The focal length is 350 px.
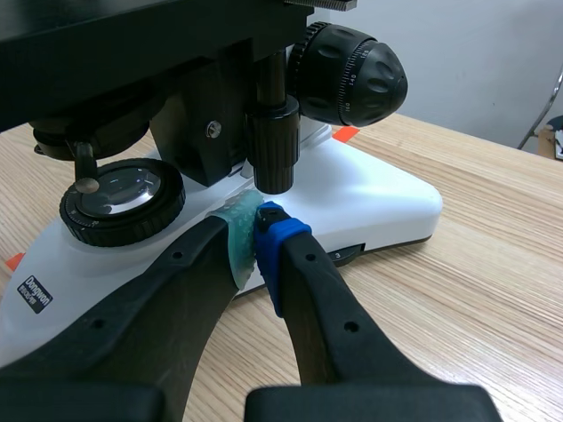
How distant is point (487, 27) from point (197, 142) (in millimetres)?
1142

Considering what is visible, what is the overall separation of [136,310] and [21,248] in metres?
0.272

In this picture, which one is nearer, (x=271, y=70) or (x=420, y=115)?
(x=271, y=70)

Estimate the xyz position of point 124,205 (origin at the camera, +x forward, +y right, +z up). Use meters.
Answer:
(0.183, -0.082, 0.003)

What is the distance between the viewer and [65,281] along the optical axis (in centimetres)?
17.8

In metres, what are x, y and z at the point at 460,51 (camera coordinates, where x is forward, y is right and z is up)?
(1.052, 0.553, 0.496)

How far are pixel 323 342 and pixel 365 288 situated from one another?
0.185m

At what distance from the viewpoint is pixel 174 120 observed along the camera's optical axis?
18.2 cm

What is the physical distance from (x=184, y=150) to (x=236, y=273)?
104mm

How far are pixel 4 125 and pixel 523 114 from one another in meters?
1.336

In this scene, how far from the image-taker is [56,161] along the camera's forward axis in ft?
1.202

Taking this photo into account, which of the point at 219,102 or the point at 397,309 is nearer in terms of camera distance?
the point at 219,102

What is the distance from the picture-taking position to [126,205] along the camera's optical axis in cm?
18.3

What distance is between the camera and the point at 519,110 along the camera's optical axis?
1.081 metres

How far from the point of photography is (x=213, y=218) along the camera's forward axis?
0.112 m

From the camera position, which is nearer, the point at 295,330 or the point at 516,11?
the point at 295,330

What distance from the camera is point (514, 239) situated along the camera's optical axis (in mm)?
268

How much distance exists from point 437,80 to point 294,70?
113.4cm

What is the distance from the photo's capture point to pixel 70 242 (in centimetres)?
18.5

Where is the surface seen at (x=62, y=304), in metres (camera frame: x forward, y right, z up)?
(0.171, -0.108, -0.046)

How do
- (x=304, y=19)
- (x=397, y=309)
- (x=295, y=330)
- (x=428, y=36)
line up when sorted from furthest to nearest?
(x=428, y=36) → (x=397, y=309) → (x=304, y=19) → (x=295, y=330)

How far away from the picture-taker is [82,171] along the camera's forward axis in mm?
124

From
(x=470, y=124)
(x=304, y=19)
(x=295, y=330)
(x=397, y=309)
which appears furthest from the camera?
(x=470, y=124)
